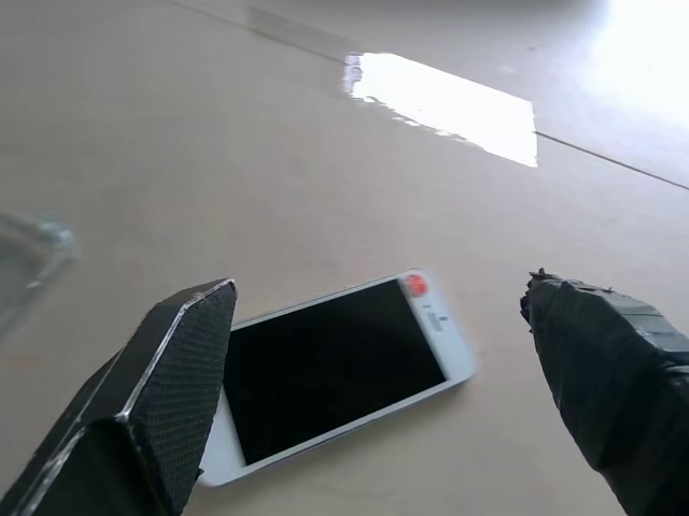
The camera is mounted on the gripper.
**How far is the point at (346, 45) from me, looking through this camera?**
The estimated depth of the point at (346, 45) from the camera is 28.2 cm.

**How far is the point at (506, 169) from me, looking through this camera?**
The estimated depth of the point at (506, 169) from the camera is 25.1 cm.

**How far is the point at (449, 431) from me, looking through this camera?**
The estimated depth of the point at (449, 431) from the camera is 16.4 cm.

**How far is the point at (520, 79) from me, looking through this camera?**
The estimated depth of the point at (520, 79) from the camera is 29.4 cm.

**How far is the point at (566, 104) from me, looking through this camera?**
The estimated depth of the point at (566, 104) from the camera is 28.9 cm.

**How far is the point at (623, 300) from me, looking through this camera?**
The estimated depth of the point at (623, 300) from the camera is 7.5 cm.

